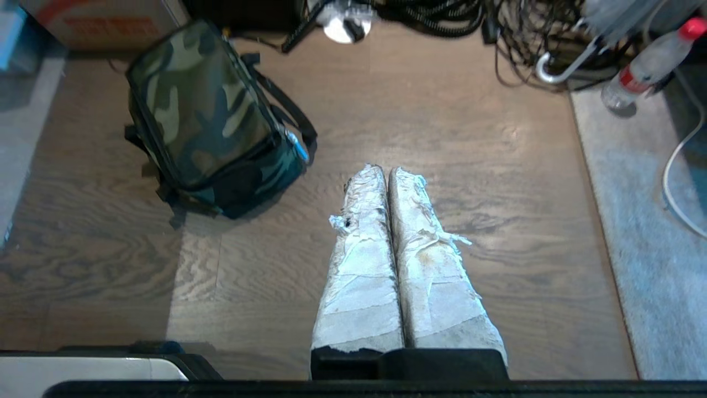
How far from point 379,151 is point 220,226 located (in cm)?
35.8

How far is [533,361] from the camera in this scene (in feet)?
2.05

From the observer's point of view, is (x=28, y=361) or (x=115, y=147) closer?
(x=28, y=361)

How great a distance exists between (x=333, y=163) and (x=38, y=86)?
713 millimetres

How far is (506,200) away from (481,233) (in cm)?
8.8

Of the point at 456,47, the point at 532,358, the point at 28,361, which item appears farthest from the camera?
the point at 456,47

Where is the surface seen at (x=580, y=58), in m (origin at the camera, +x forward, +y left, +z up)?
(0.739, -0.470, 0.301)

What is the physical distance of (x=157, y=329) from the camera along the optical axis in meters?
0.65

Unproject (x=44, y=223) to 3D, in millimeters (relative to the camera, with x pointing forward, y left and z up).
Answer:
(710, 626, -42)

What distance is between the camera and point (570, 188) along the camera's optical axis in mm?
728

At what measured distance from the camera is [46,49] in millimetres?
846

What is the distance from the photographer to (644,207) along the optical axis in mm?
716

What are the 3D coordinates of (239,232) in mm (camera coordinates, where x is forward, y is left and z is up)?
(703, 229, -60)

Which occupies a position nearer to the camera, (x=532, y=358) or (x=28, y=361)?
(x=28, y=361)

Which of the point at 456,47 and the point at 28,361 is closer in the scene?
the point at 28,361

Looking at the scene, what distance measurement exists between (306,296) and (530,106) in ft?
2.06

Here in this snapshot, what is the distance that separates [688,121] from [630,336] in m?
0.49

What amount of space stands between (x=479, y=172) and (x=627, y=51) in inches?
18.40

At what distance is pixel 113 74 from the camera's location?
0.83 m

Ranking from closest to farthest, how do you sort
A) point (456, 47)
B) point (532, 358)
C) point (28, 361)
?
point (28, 361) → point (532, 358) → point (456, 47)

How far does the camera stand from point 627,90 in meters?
0.73

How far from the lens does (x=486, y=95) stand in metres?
0.80

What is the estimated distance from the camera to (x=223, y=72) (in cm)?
62.0
